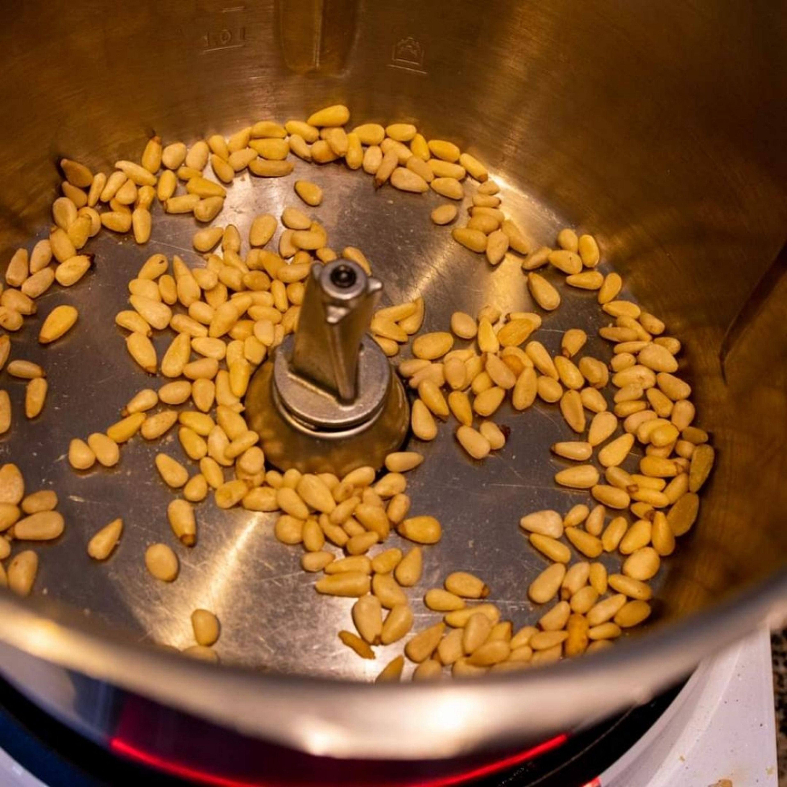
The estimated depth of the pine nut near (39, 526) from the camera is 0.340 m.
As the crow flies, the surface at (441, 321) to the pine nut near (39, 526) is 0.112 m.
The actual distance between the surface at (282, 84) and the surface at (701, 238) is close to 0.117 m.
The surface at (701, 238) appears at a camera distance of 0.384 m.
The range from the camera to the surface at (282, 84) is 0.406 m.
